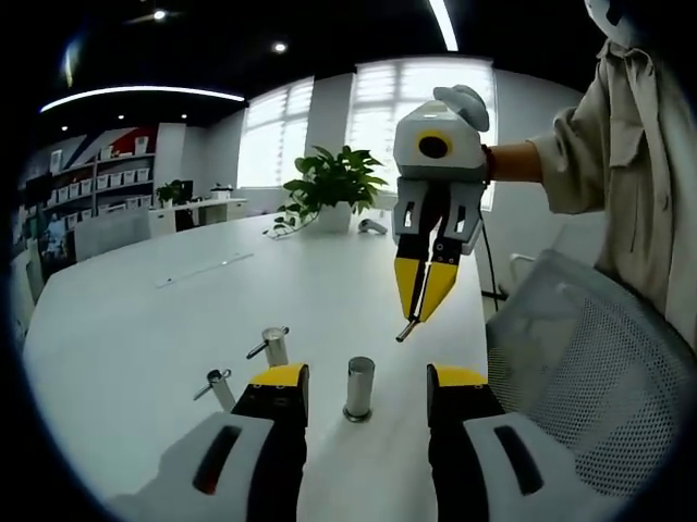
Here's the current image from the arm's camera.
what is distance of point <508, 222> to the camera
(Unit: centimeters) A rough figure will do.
200 cm
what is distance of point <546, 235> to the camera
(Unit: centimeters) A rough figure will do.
182 cm
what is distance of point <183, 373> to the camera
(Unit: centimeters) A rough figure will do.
17 cm
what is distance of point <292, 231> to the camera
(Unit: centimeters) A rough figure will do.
89 cm
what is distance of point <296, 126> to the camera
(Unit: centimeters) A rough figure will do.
286 cm
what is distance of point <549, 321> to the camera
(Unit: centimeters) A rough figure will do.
21 cm
